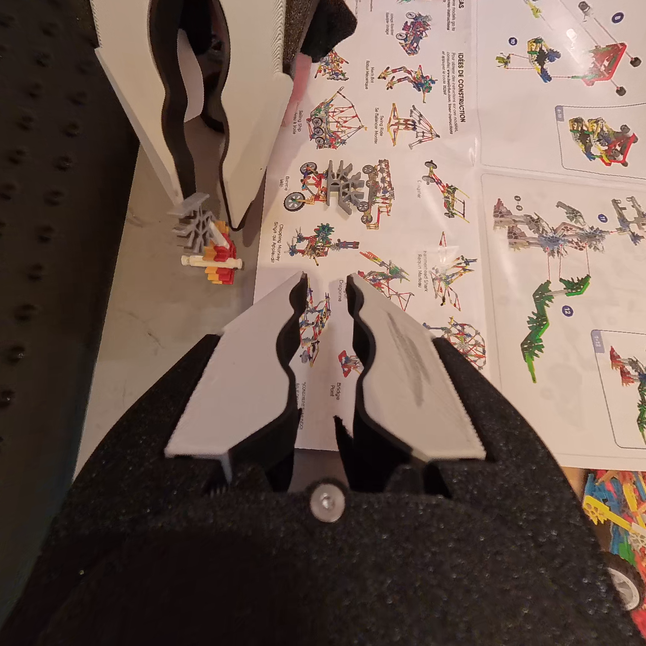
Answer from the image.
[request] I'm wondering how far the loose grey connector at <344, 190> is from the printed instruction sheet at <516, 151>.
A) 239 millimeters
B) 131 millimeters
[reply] B
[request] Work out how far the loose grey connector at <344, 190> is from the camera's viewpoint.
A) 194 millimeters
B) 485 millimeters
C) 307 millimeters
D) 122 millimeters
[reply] A
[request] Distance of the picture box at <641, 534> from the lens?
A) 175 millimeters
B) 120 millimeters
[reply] A
